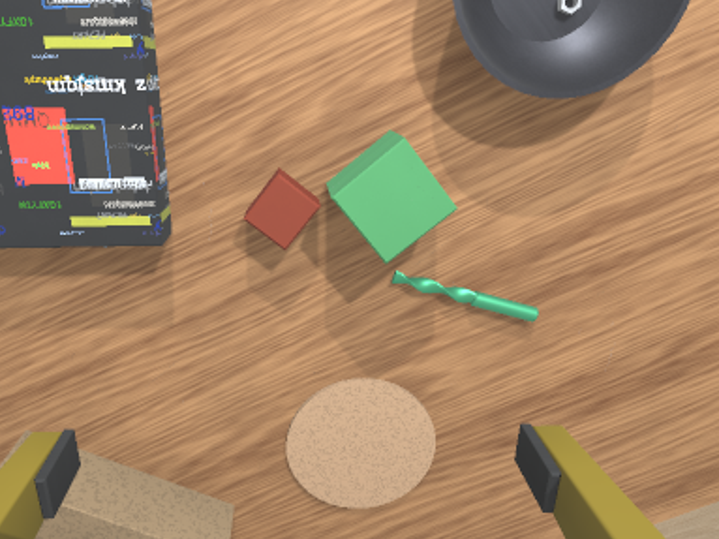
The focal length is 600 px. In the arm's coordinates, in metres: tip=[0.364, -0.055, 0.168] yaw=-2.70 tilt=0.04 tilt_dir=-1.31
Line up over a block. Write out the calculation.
Block: pixel (282, 209)
Where the gripper would land: (292, 226)
Error right in the picture ≈ -0.005 m
Error up in the picture ≈ 0.009 m
Picture right, in the arm's axes = (cos(yaw), sin(yaw)) = (cos(-2.70), sin(-2.70)) = (-0.904, -0.427)
Picture up, in the arm's axes = (-sin(yaw), cos(yaw)) = (0.427, -0.904)
Move = error right * picture right + error up * picture up = -0.005 * (-0.904, -0.427) + 0.009 * (0.427, -0.904) = (0.008, -0.006) m
New position = tip + move = (0.364, -0.055) + (0.008, -0.006) = (0.372, -0.061) m
Length of the move = sqrt(0.008^2 + (-0.006)^2) = 0.010 m
Lined up before the move (within 0.02 m)? 0.010 < 0.02, so yes
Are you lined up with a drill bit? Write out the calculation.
Drill bit: pixel (472, 297)
Where the gripper would land: (292, 226)
Error right in the picture ≈ 0.106 m
Error up in the picture ≈ -0.049 m
Picture right, in the arm's axes = (cos(yaw), sin(yaw)) = (cos(-2.70), sin(-2.70)) = (-0.904, -0.427)
Picture up, in the arm's axes = (-sin(yaw), cos(yaw)) = (0.427, -0.904)
Move = error right * picture right + error up * picture up = 0.106 * (-0.904, -0.427) + (-0.049) * (0.427, -0.904) = (-0.117, -0.001) m
New position = tip + move = (0.364, -0.055) + (-0.117, -0.001) = (0.247, -0.056) m
Length of the move = sqrt((-0.117)^2 + (-0.001)^2) = 0.117 m
Lined up (within 0.02 m)? 0.117 >= 0.02, so no
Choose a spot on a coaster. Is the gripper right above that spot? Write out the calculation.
Coaster: pixel (361, 444)
Where the gripper would land: (292, 226)
Error right in the picture ≈ 0.044 m
Error up in the picture ≈ -0.151 m
Picture right, in the arm's axes = (cos(yaw), sin(yaw)) = (cos(-2.70), sin(-2.70)) = (-0.904, -0.427)
Picture up, in the arm's axes = (-sin(yaw), cos(yaw)) = (0.427, -0.904)
Move = error right * picture right + error up * picture up = 0.044 * (-0.904, -0.427) + (-0.151) * (0.427, -0.904) = (-0.104, 0.118) m
New position = tip + move = (0.364, -0.055) + (-0.104, 0.118) = (0.260, 0.063) m
Length of the move = sqrt((-0.104)^2 + 0.118^2) = 0.157 m
Lined up (within 0.02 m)? 0.157 >= 0.02, so no
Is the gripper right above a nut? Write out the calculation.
Nut: pixel (575, 2)
Where the gripper would land: (292, 226)
Error right in the picture ≈ 0.143 m
Error up in the picture ≈ 0.107 m
Picture right, in the arm's axes = (cos(yaw), sin(yaw)) = (cos(-2.70), sin(-2.70)) = (-0.904, -0.427)
Picture up, in the arm's axes = (-sin(yaw), cos(yaw)) = (0.427, -0.904)
Move = error right * picture right + error up * picture up = 0.143 * (-0.904, -0.427) + 0.107 * (0.427, -0.904) = (-0.084, -0.158) m
New position = tip + move = (0.364, -0.055) + (-0.084, -0.158) = (0.280, -0.213) m
Length of the move = sqrt((-0.084)^2 + (-0.158)^2) = 0.179 m
Lined up (within 0.02 m)? 0.179 >= 0.02, so no
